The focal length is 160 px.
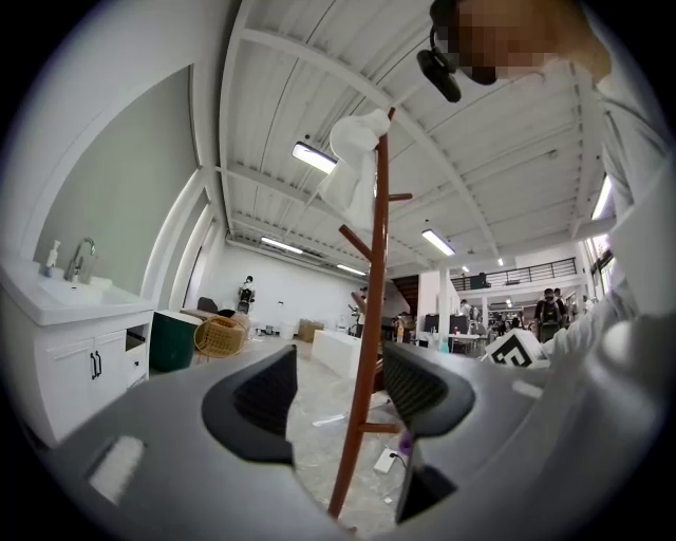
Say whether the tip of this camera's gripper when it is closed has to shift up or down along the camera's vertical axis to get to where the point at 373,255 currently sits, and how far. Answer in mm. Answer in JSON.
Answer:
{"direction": "up", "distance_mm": 81}

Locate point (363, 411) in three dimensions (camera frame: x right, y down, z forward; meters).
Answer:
(0.042, 0.253, 0.224)

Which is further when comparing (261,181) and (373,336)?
(261,181)

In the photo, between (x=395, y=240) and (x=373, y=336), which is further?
(x=395, y=240)

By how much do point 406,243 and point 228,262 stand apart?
4879 mm

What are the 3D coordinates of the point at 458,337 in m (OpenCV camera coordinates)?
(3.078, 1.788, 3.378)

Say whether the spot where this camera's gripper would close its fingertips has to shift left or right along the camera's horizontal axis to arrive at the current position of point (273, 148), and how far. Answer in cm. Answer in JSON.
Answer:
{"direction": "left", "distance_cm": 90.3}

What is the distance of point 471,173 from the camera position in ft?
5.078

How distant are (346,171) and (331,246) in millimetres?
4220

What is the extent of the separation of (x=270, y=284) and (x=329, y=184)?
4.776m

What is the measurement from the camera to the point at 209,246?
9.764ft

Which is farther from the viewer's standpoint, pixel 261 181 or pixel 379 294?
pixel 261 181

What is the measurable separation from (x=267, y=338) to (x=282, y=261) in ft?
7.735

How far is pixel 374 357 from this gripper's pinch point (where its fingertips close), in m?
0.184

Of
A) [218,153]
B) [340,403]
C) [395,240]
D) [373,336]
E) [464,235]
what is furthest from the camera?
[395,240]

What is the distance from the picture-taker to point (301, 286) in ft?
16.626

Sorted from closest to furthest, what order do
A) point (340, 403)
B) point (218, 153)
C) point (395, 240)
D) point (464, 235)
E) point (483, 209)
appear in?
point (340, 403)
point (218, 153)
point (483, 209)
point (464, 235)
point (395, 240)

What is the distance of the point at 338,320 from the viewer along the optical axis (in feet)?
17.975

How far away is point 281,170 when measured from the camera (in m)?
2.111

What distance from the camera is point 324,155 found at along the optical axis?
1.494m

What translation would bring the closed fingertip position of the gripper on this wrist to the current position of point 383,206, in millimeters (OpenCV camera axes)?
(93, -198, 237)

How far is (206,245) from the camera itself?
2.932m

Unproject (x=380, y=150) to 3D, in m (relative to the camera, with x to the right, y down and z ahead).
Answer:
(0.125, -0.367, 0.419)

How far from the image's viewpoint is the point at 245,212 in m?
3.336

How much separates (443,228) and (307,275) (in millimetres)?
4083

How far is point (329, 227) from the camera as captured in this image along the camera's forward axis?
3.538 meters

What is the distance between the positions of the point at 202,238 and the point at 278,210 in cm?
160.9
